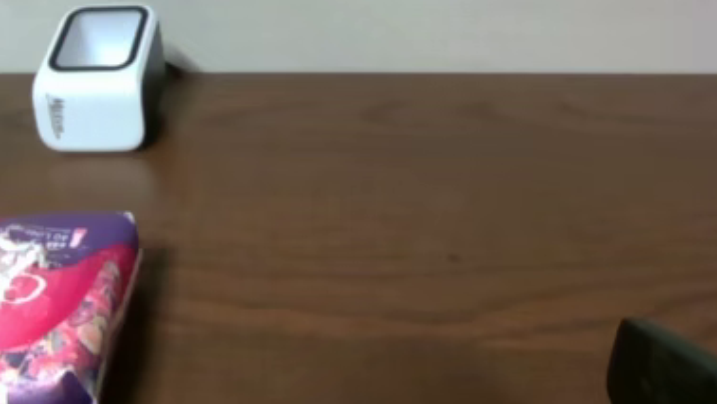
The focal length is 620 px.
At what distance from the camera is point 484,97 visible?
56.1cm

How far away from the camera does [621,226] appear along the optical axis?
1.342 ft

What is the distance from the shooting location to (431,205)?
42.4cm

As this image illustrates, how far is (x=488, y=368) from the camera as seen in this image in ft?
1.03

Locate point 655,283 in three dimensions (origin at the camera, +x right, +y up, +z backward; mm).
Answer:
(163, -45, -367)

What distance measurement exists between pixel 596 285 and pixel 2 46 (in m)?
0.58

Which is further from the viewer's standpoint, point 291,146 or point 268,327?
point 291,146

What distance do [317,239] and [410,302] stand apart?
75 mm

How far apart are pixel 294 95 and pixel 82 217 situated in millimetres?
289

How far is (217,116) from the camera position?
52.5 cm

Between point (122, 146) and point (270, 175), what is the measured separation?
4.87 inches

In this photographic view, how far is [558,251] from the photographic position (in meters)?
0.39

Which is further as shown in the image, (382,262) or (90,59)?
(90,59)

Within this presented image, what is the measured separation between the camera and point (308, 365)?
310 millimetres

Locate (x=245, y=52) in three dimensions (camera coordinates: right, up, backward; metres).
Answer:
(-0.111, 0.147, -0.587)

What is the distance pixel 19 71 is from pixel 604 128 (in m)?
0.56

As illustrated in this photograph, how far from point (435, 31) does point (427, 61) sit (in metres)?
0.03

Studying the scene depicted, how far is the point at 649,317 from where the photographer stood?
1.129 ft

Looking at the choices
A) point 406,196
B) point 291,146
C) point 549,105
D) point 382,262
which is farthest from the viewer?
point 549,105

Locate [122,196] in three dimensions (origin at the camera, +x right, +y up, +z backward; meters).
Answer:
(-0.169, 0.004, -0.425)

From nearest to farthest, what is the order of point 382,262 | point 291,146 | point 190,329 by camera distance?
point 190,329 < point 382,262 < point 291,146

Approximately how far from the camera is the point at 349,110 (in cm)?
53.7

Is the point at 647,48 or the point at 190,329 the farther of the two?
the point at 647,48
